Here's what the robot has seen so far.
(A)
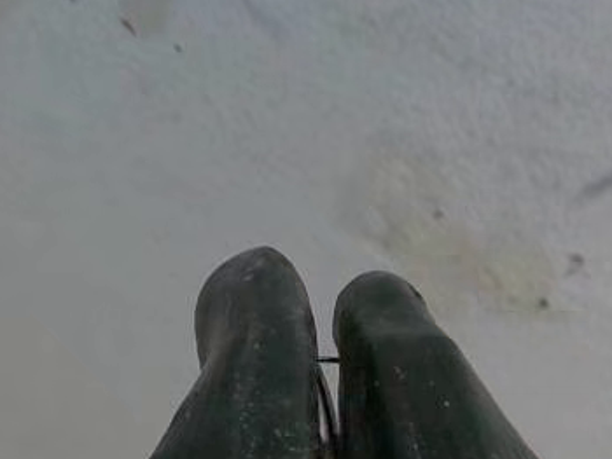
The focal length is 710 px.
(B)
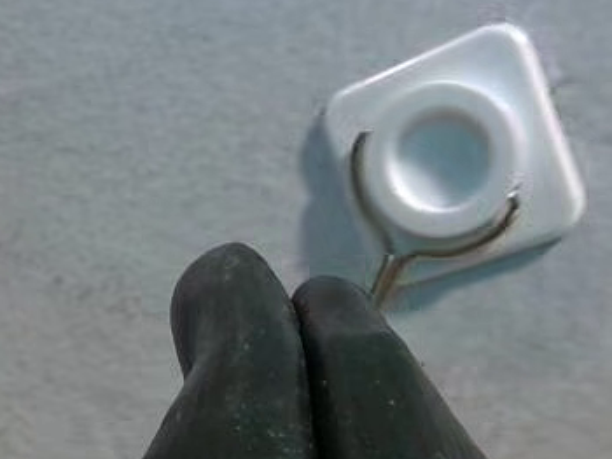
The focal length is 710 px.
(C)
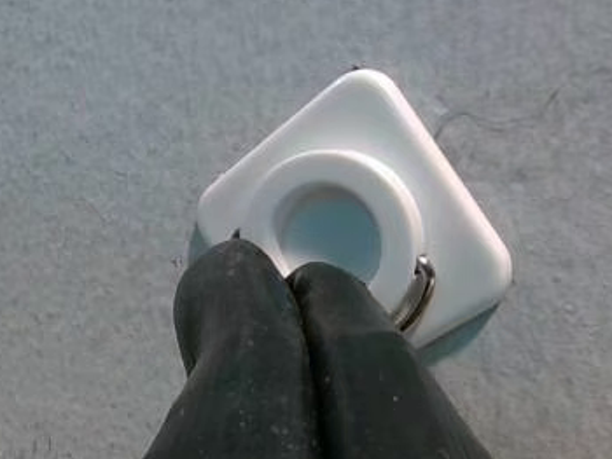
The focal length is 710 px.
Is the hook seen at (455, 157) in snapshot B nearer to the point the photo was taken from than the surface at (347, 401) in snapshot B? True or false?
false

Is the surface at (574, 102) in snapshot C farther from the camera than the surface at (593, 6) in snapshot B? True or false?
false

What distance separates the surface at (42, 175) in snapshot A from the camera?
32.4 cm

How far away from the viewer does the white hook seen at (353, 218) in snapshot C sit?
11.8 cm

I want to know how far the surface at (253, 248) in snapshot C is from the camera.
11.5 cm

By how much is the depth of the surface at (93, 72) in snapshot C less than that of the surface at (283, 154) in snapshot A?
16.6 cm

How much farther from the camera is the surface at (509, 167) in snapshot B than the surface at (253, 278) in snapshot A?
4.9 cm

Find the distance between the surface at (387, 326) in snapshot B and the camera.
8.2 cm

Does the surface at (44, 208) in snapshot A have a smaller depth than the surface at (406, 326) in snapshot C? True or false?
false

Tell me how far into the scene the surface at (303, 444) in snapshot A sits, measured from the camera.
6.4 cm

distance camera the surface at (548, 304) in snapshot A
31.7 cm

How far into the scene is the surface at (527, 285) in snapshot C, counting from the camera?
11.4 cm

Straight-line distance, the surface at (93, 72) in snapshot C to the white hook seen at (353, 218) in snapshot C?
6.7 cm

